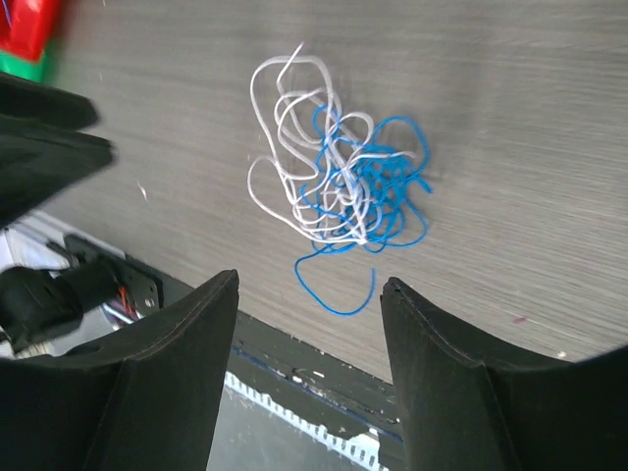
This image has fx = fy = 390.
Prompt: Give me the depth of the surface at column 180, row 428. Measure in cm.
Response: 8.7 centimeters.

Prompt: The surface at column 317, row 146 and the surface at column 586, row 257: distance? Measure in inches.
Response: 7.7 inches.

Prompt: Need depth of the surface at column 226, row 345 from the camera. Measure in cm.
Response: 13.1 centimeters.

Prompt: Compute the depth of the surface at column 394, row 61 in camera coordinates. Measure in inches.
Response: 9.8 inches.

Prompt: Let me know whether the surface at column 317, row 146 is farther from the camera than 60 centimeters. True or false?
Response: False.

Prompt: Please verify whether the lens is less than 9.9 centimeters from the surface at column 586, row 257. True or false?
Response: False.

